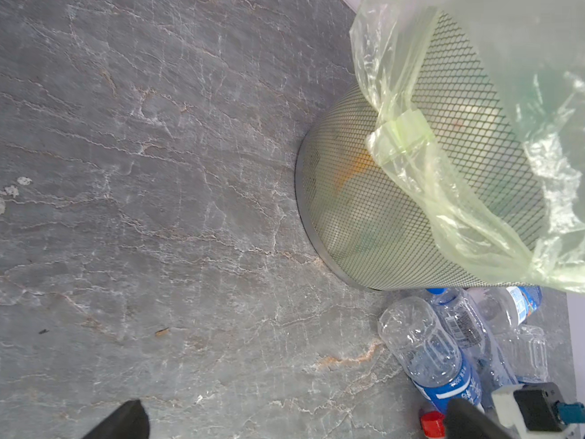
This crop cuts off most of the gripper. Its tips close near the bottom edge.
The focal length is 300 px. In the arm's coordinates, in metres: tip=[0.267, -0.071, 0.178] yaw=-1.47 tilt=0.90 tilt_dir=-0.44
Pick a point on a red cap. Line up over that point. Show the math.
Red cap: at (431, 420)
Where the gripper would land: (167, 372)
Offset right in the picture ≈ 0.295 m
Offset up in the picture ≈ -0.066 m
Picture right, in the arm's axes = (cos(yaw), sin(yaw)) = (cos(-1.47), sin(-1.47)) = (0.101, -0.995)
Picture up, in the arm's axes = (-sin(yaw), cos(yaw)) = (0.995, 0.101)
Move = offset right · picture right + offset up · picture up = 0.295 · (0.101, -0.995) + (-0.066) · (0.995, 0.101) = (-0.036, -0.300) m
Target = tip + move = (0.267, -0.071) + (-0.036, -0.300) = (0.231, -0.371) m
Length of the move = √((-0.036)² + (-0.300)²) = 0.302 m
Lined up before moving (within 0.02 m)? 0.302 ≥ 0.02, so no
